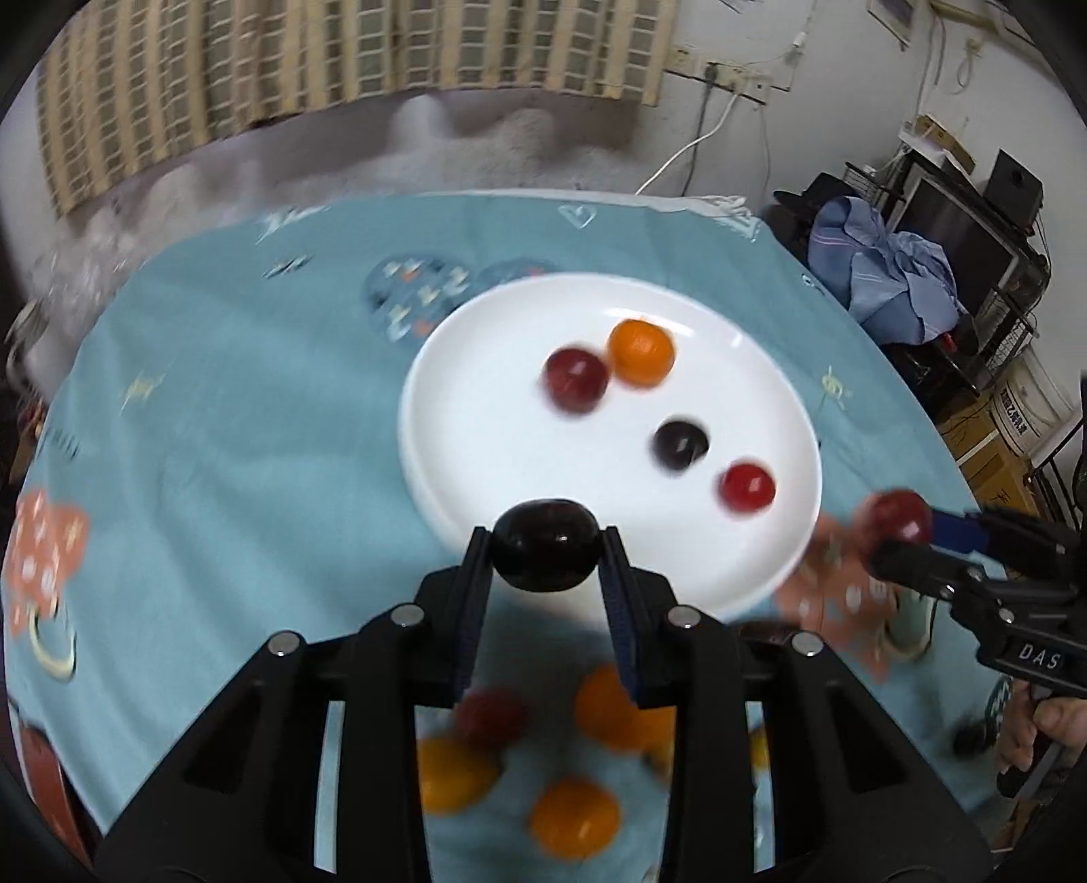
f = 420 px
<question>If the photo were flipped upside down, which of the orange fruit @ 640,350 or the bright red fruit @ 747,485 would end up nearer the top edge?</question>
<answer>the bright red fruit</answer>
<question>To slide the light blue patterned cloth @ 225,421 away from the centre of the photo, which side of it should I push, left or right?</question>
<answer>right</answer>
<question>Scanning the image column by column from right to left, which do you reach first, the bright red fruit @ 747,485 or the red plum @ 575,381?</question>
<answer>the bright red fruit</answer>
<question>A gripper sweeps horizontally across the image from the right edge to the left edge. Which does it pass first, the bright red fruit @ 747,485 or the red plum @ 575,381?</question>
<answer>the bright red fruit</answer>
